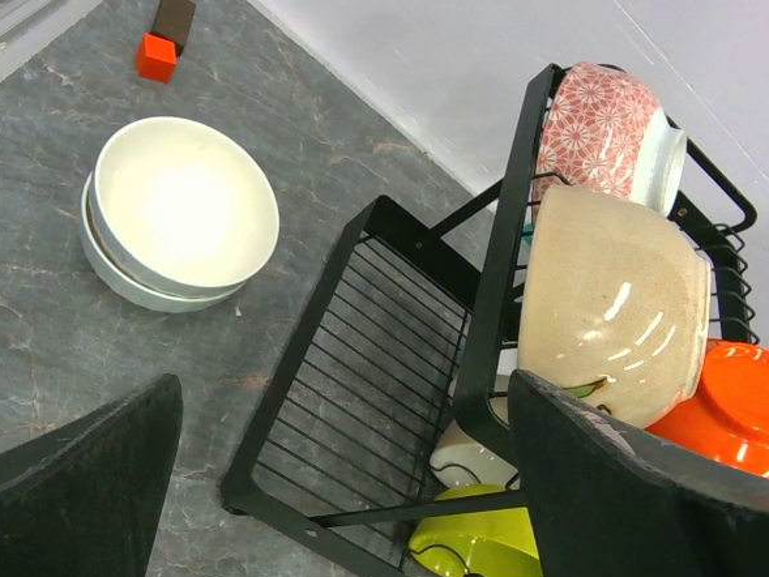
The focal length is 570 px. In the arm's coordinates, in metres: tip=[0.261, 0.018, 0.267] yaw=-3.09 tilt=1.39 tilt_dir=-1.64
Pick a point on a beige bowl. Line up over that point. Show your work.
Beige bowl: pixel (615, 306)
Going straight down, the gripper lands at: (108, 508)
Gap right in the picture ≈ 0.112 m
Gap up in the picture ≈ 0.048 m
Picture right, in the arm's axes = (cos(yaw), sin(yaw)) = (cos(-3.09), sin(-3.09)) = (-0.999, -0.052)
Picture up, in the arm's axes = (-sin(yaw), cos(yaw)) = (0.052, -0.999)
Move = gap right × picture right + gap up × picture up = 0.112 × (-0.999, -0.052) + 0.048 × (0.052, -0.999) = (-0.109, -0.054) m
Goal = tip + move = (0.261, 0.018) + (-0.109, -0.054) = (0.152, -0.036) m
Length of the move = √((-0.109)² + (-0.054)²) = 0.122 m
Already lined up (within 0.02 m)? 0.122 ≥ 0.02, so no
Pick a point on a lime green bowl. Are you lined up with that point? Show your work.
Lime green bowl: pixel (481, 542)
Going straight down, the gripper lands at: (108, 508)
Gap right in the picture ≈ 0.242 m
Gap up in the picture ≈ -0.013 m
Picture right, in the arm's axes = (cos(yaw), sin(yaw)) = (cos(-3.09), sin(-3.09)) = (-0.999, -0.052)
Picture up, in the arm's axes = (-sin(yaw), cos(yaw)) = (0.052, -0.999)
Move = gap right × picture right + gap up × picture up = 0.242 × (-0.999, -0.052) + (-0.013) × (0.052, -0.999) = (-0.242, 0.000) m
Goal = tip + move = (0.261, 0.018) + (-0.242, 0.000) = (0.019, 0.018) m
Length of the move = √((-0.242)² + 0.000²) = 0.242 m
Lined up (within 0.02 m)? 0.242 ≥ 0.02, so no
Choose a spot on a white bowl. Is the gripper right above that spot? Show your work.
White bowl: pixel (184, 214)
Going straight down, the gripper lands at: (108, 508)
Gap right in the picture ≈ -0.006 m, ignoring height (the point only appears right of the landing spot because of the viewpoint)
Gap up in the picture ≈ 0.162 m
Picture right, in the arm's axes = (cos(yaw), sin(yaw)) = (cos(-3.09), sin(-3.09)) = (-0.999, -0.052)
Picture up, in the arm's axes = (-sin(yaw), cos(yaw)) = (0.052, -0.999)
Move = gap right × picture right + gap up × picture up = -0.006 × (-0.999, -0.052) + 0.162 × (0.052, -0.999) = (0.014, -0.162) m
Goal = tip + move = (0.261, 0.018) + (0.014, -0.162) = (0.275, -0.144) m
Length of the move = √(0.014² + (-0.162)²) = 0.163 m
Lined up (within 0.02 m)? 0.163 ≥ 0.02, so no
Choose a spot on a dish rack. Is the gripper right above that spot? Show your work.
Dish rack: pixel (408, 323)
Going straight down, the gripper lands at: (108, 508)
Gap right in the picture ≈ 0.244 m
Gap up in the picture ≈ 0.191 m
Picture right, in the arm's axes = (cos(yaw), sin(yaw)) = (cos(-3.09), sin(-3.09)) = (-0.999, -0.052)
Picture up, in the arm's axes = (-sin(yaw), cos(yaw)) = (0.052, -0.999)
Move = gap right × picture right + gap up × picture up = 0.244 × (-0.999, -0.052) + 0.191 × (0.052, -0.999) = (-0.234, -0.203) m
Goal = tip + move = (0.261, 0.018) + (-0.234, -0.203) = (0.027, -0.185) m
Length of the move = √((-0.234)² + (-0.203)²) = 0.310 m
Lined up (within 0.02 m)? 0.310 ≥ 0.02, so no
